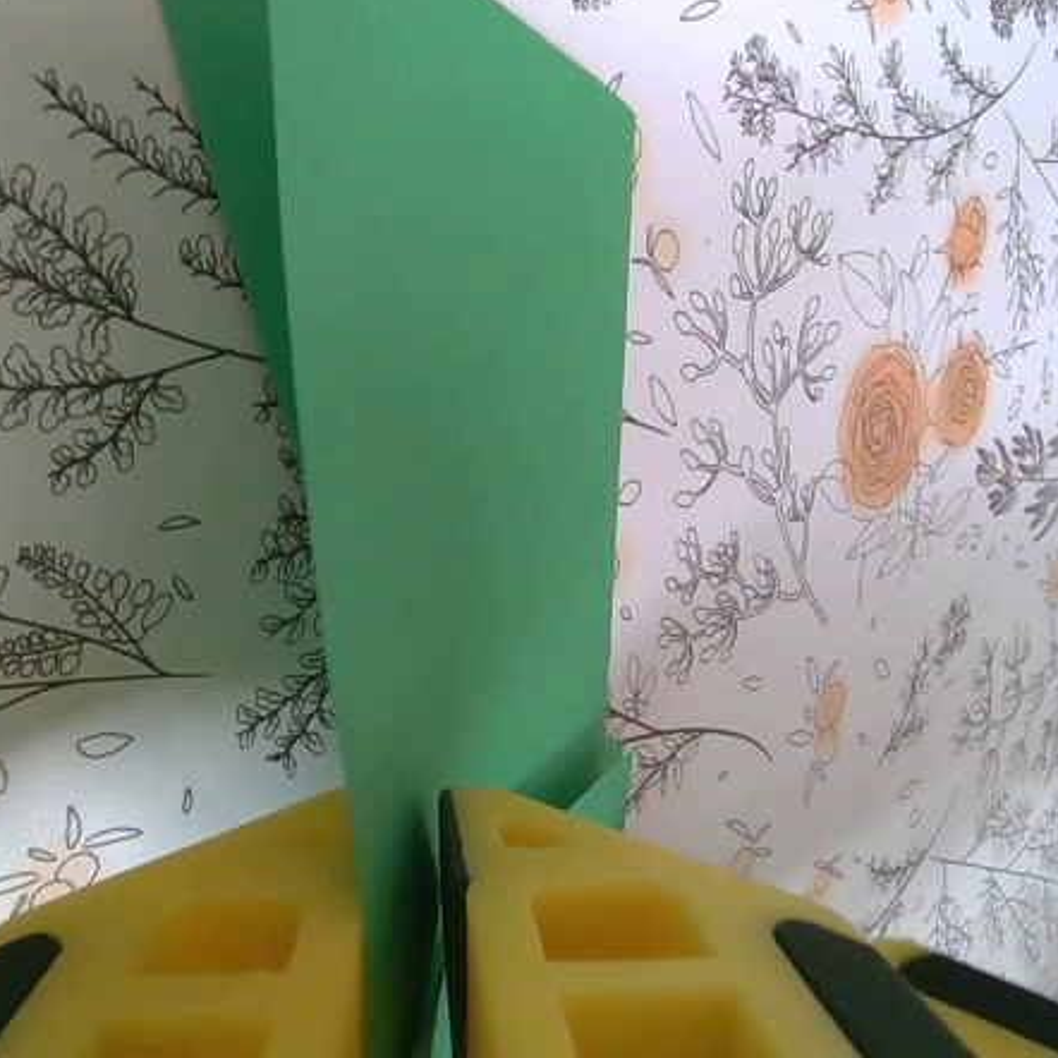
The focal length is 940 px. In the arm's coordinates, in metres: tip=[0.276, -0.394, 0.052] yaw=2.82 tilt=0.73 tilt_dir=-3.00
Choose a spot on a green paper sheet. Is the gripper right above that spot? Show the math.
Green paper sheet: at (432, 195)
Spot straight below the gripper: (246, 721)
Offset right in the image ≈ 0.021 m
Offset up in the image ≈ 0.065 m
Image right, in the arm's axes = (cos(yaw), sin(yaw)) = (cos(2.82), sin(2.82)) = (-0.949, 0.316)
Image up, in the arm's axes = (-sin(yaw), cos(yaw)) = (-0.316, -0.949)
Move = offset right × image right + offset up × image up = 0.021 × (-0.949, 0.316) + 0.065 × (-0.316, -0.949) = (-0.040, -0.055) m
Goal = tip + move = (0.276, -0.394) + (-0.040, -0.055) = (0.236, -0.449) m
Distance to move = √((-0.040)² + (-0.055)²) = 0.068 m
Lined up (within 0.02 m)? 0.068 ≥ 0.02, so no
